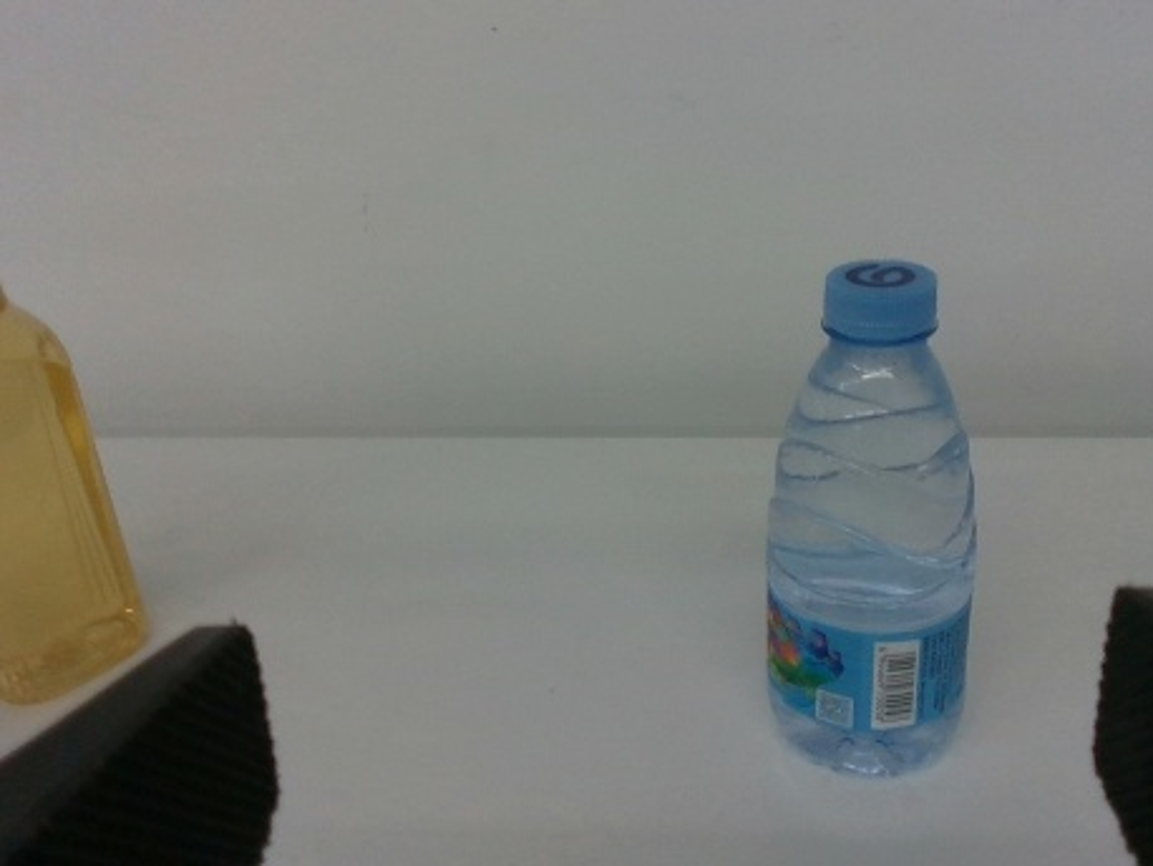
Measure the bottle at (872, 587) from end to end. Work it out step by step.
True size ≈ 16.3 cm
Edges: (872, 263), (872, 774)
Apparent size = 774 - 263 = 511 px
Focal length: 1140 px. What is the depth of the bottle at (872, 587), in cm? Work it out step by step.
Distance = focal length × true size / apparent size = 1140 × 16.3 / 511 = 36.4 cm
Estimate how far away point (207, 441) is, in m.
0.62
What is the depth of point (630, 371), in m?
0.66
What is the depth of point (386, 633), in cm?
45.8
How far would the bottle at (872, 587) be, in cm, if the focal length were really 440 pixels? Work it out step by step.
Distance = focal length × true size / apparent size = 440 × 16.3 / 511 = 14.0 cm
